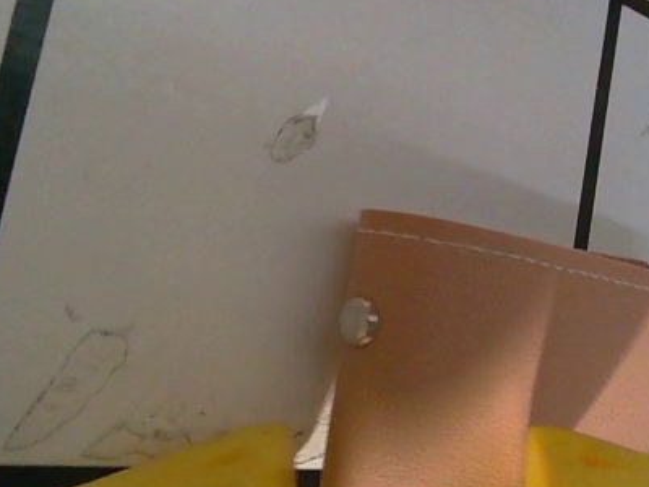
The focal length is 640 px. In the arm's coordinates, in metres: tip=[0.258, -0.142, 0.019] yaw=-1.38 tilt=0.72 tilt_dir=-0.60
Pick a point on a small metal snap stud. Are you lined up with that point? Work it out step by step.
Small metal snap stud: pixel (357, 320)
Going straight down, the gripper lands at: (407, 456)
Offset right in the picture: about -0.009 m
Offset up in the picture: about 0.021 m
Picture right, in the arm's axes = (cos(yaw), sin(yaw)) = (cos(-1.38), sin(-1.38)) = (0.190, -0.982)
Picture up, in the arm's axes = (-sin(yaw), cos(yaw)) = (0.982, 0.190)
Move = offset right * picture right + offset up * picture up = -0.009 * (0.190, -0.982) + 0.021 * (0.982, 0.190) = (0.019, 0.013) m
Goal = tip + move = (0.258, -0.142) + (0.019, 0.013) = (0.277, -0.129) m
Distance to move = sqrt(0.019^2 + 0.013^2) = 0.023 m
Lined up (within 0.02 m)? 0.023 >= 0.02, so no
